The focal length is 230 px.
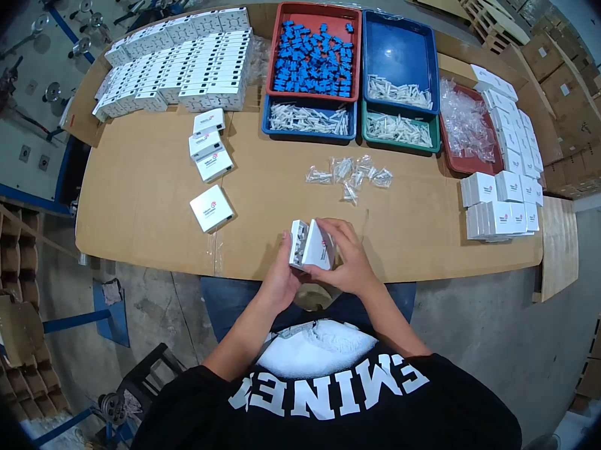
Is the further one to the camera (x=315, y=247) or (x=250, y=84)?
(x=250, y=84)

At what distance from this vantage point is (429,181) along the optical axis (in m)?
0.564

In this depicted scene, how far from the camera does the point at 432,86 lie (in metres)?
0.509

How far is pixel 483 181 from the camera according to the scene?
1.554ft

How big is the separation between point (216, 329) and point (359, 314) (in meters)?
0.337

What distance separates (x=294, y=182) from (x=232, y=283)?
0.297 m

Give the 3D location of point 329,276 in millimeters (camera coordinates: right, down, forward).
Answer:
(50, 89, 391)

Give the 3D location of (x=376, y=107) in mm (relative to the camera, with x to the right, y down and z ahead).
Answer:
(210, -326, 553)

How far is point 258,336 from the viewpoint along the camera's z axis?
0.382 metres

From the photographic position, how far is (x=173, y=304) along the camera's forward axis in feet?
3.875

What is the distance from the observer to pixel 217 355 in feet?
1.149

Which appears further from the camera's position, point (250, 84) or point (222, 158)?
point (250, 84)

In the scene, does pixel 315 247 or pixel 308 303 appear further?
pixel 308 303

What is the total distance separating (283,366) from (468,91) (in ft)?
3.249

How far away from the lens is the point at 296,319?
52.0 cm

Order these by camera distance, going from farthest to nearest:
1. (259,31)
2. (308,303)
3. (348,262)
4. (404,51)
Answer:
1. (308,303)
2. (259,31)
3. (404,51)
4. (348,262)

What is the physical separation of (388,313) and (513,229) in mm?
436

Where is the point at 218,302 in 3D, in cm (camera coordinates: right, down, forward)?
(-19.1, 18.2, 49.5)

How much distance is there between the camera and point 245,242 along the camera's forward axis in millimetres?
535

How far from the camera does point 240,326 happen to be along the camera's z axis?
36.9 centimetres

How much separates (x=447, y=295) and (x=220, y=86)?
5.112 feet

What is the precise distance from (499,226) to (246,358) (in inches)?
25.27

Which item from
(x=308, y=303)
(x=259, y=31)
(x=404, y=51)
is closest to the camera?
(x=404, y=51)
